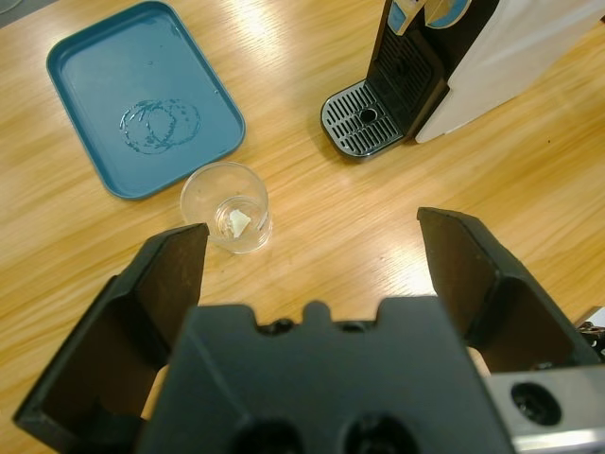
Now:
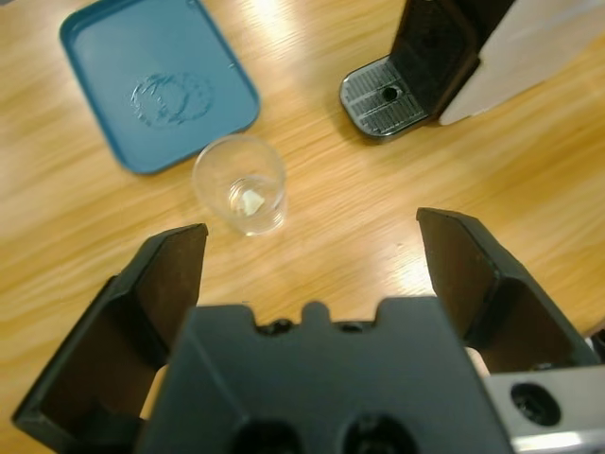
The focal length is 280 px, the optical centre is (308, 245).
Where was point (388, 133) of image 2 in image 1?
[368, 154]
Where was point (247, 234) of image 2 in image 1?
[235, 253]
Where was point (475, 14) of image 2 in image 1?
[440, 48]
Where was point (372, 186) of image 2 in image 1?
[355, 203]
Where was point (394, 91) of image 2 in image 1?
[372, 113]
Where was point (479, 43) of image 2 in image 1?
[447, 72]
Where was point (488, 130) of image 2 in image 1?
[462, 145]
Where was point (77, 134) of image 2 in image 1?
[67, 162]
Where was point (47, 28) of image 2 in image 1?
[35, 57]
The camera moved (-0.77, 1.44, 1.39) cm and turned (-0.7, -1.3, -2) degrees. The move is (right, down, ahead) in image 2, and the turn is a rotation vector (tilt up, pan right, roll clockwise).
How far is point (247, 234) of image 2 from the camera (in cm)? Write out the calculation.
In image 1: (235, 253)
Lens distortion: small
Without the rotation = (235, 253) rotated by (0.7, 1.3, 2) degrees = (242, 247)
Disparity in y = 247 - 234 = 13 px
Pixels from centre = 247 - 245 = 2 px
Depth = (focal length * move down - pixels from centre * move ahead) / disparity = (280 * 1.44 - 2 * 1.39) / 13 = (403.2 - 2.78) / 13 = 400.42 / 13 = 30.8 cm
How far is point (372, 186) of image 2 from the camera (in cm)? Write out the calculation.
In image 1: (355, 203)
Lens distortion: small
Without the rotation = (355, 203) rotated by (0.7, 1.3, 2) degrees = (363, 201)
Disparity in y = 201 - 186 = 15 px
Pixels from centre = 201 - 245 = -44 px
Depth = (focal length * move down - pixels from centre * move ahead) / disparity = (280 * 1.44 - (-44) * 1.39) / 15 = (403.2 - (-61.16)) / 15 = 464.36 / 15 = 31.0 cm
